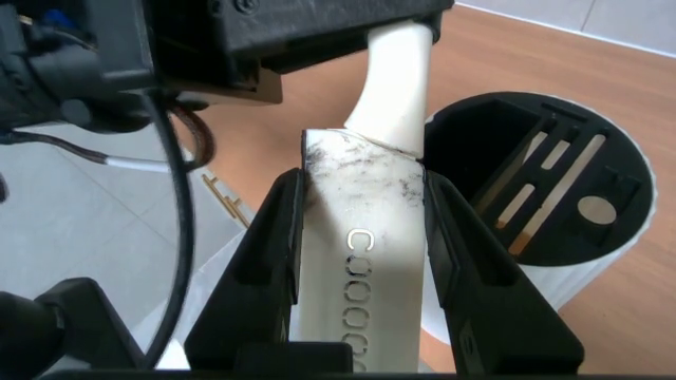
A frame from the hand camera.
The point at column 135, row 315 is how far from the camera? I'd estimate 123.6 centimeters.
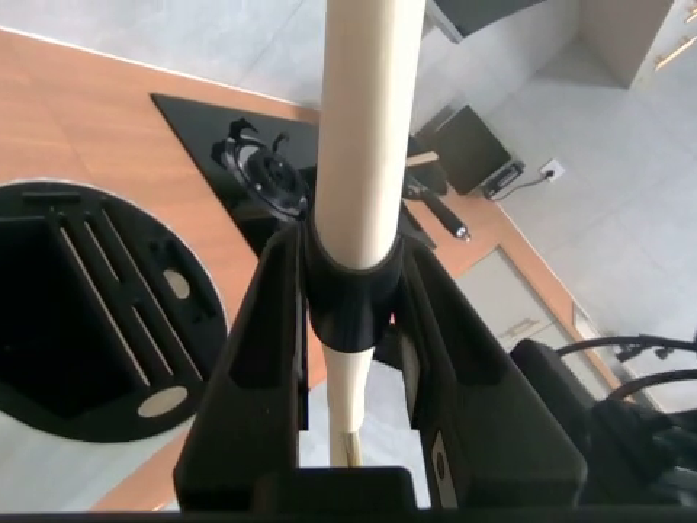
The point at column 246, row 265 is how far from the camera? I'd estimate 63.6 centimeters.
